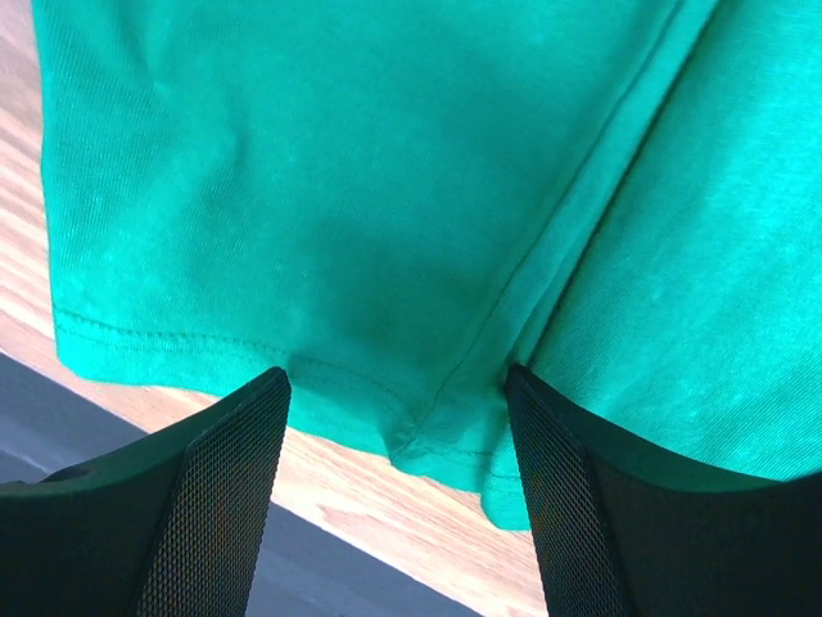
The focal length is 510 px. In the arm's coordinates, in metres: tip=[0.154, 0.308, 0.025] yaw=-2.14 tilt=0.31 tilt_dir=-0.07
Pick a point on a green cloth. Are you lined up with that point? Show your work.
Green cloth: at (394, 199)
Where the gripper would land: (398, 367)
Offset right in the picture ~ 0.001 m
Offset up in the picture ~ 0.053 m
Picture right, in the arm's axes = (cos(yaw), sin(yaw)) = (cos(-2.14), sin(-2.14)) = (-0.539, -0.842)
Picture up, in the arm's axes = (-sin(yaw), cos(yaw)) = (0.842, -0.539)
Move = offset right * picture right + offset up * picture up = 0.001 * (-0.539, -0.842) + 0.053 * (0.842, -0.539) = (0.044, -0.029) m
Target = tip + move = (0.154, 0.308) + (0.044, -0.029) = (0.198, 0.279) m
Distance to move = sqrt(0.044**2 + (-0.029)**2) = 0.053 m
Lined up (within 0.02 m)? 0.053 >= 0.02, so no
